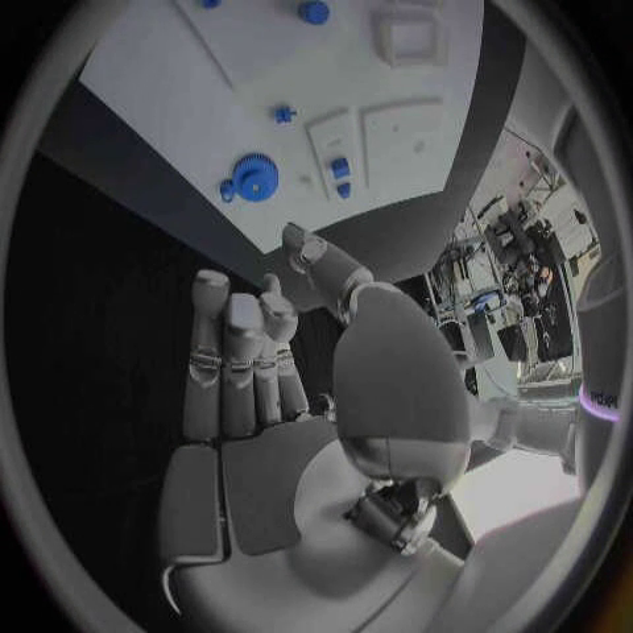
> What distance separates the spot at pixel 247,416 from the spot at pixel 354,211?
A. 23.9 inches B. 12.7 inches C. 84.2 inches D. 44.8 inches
B
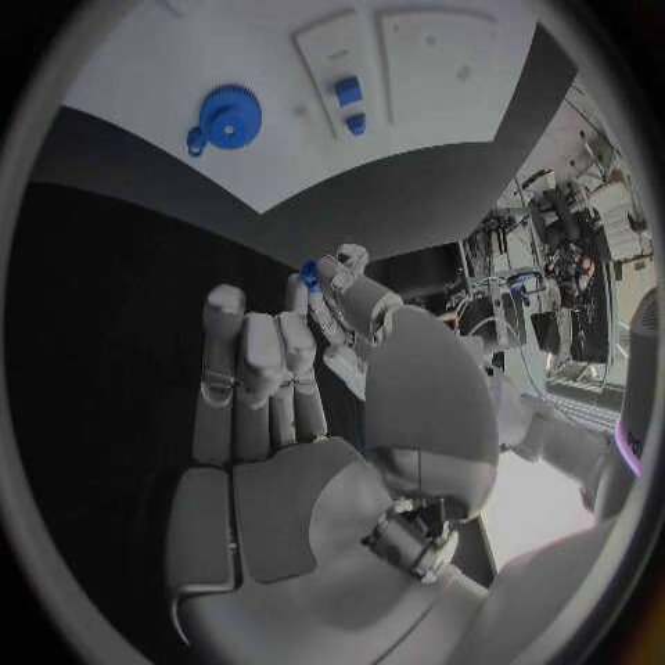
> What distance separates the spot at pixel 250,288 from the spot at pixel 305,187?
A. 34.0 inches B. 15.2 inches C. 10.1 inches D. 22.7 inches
D
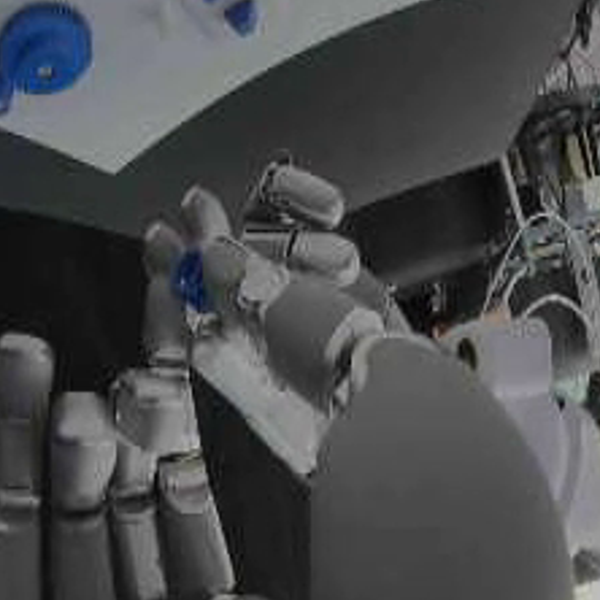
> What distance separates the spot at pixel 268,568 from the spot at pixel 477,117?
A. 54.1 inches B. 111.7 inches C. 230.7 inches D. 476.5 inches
A
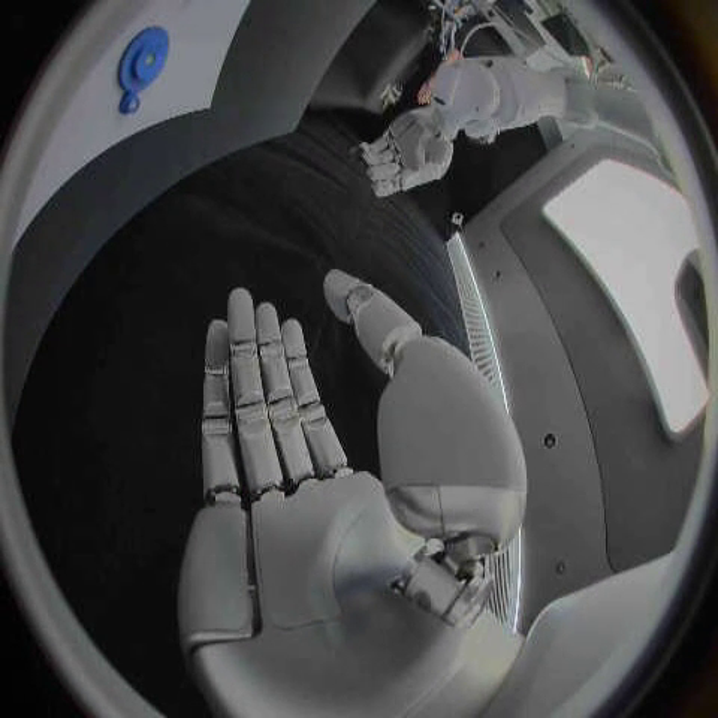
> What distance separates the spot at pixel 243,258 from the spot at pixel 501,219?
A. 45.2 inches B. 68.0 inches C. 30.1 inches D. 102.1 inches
D
